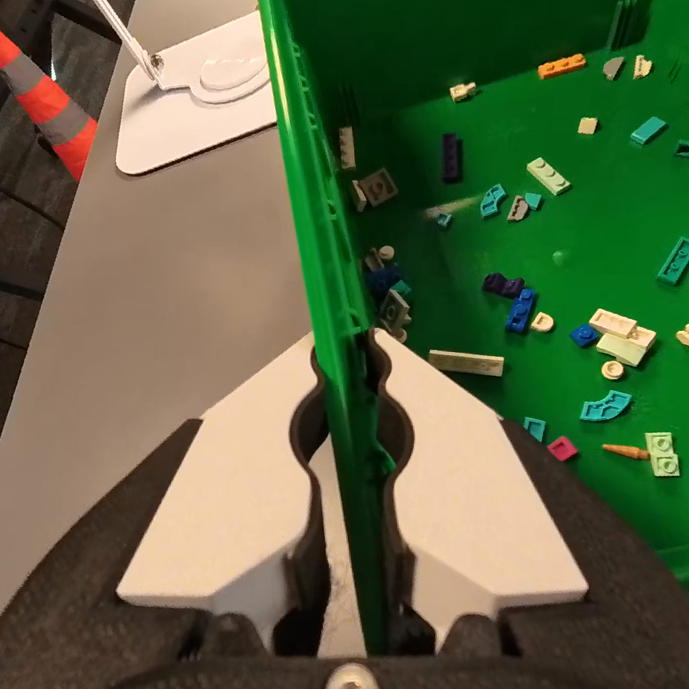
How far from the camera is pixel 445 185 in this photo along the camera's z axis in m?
0.26

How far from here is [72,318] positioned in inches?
12.93

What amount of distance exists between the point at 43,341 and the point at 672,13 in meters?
0.41

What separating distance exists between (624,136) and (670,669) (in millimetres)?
259

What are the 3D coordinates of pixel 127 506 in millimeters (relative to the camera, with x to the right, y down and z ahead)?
(-35, 27, 76)

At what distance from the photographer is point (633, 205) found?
0.22m

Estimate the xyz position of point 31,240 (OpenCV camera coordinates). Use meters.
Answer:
(-1.154, -0.376, 1.797)

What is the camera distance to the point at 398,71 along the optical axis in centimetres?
27.2

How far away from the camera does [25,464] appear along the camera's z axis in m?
0.28

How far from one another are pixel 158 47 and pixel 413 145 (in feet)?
1.15

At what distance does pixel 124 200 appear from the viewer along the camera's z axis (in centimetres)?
37.9

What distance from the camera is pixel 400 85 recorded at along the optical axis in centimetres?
28.0

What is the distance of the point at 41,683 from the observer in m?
0.05

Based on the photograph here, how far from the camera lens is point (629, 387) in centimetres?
18.6

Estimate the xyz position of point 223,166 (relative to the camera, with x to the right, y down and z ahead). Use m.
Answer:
(-0.089, -0.131, 0.362)
